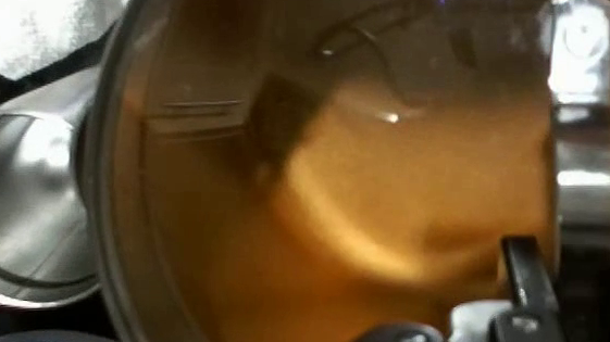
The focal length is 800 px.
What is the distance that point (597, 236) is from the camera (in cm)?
14.0

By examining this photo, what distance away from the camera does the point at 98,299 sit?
0.539m

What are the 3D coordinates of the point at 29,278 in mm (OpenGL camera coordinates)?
(-110, -44, -342)

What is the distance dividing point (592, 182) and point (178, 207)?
0.104 m

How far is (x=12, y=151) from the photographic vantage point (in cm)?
35.0

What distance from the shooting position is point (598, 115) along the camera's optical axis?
0.150 meters

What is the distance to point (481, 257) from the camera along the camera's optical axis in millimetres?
218

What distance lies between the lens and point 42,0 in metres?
0.419

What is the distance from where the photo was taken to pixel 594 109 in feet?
0.495

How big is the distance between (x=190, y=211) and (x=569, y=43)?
10.1 cm

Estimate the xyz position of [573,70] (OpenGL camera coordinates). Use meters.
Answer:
(0.054, 0.020, -0.155)

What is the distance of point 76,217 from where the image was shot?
368mm

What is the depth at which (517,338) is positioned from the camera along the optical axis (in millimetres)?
119

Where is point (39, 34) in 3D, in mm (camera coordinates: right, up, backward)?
(-132, 69, -430)
